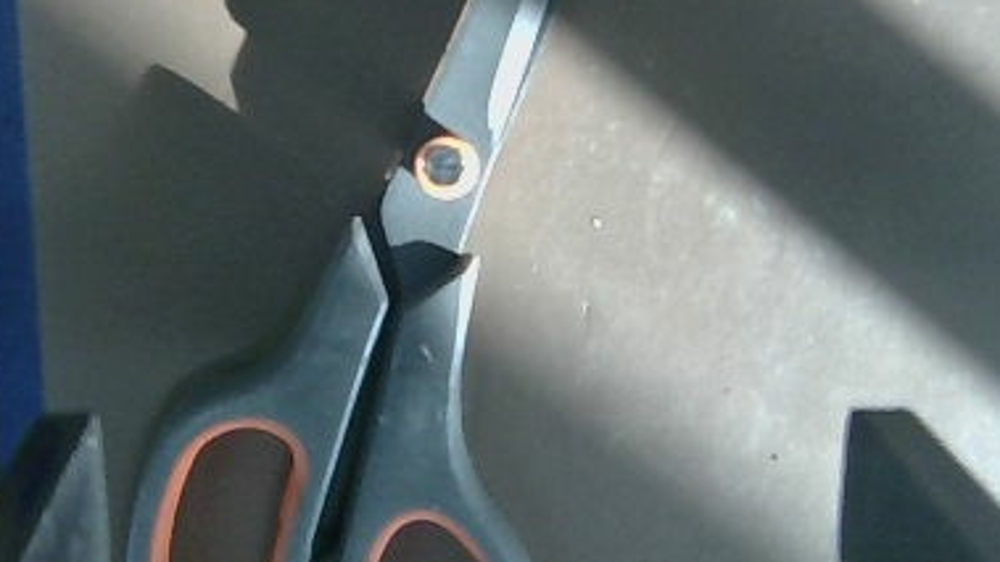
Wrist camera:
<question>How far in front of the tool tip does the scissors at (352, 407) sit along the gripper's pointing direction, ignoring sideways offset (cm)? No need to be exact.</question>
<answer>5</answer>
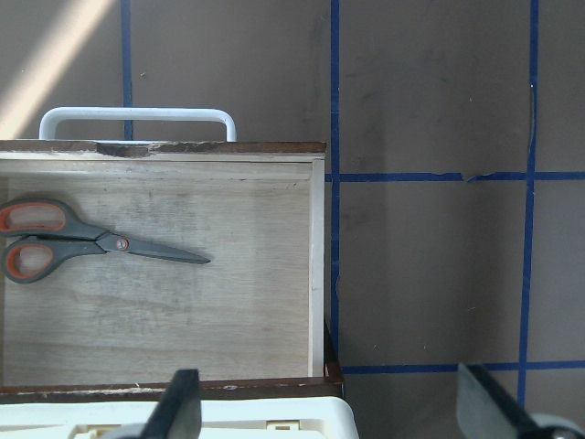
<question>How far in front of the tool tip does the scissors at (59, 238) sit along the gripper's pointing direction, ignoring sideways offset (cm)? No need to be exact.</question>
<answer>23</answer>
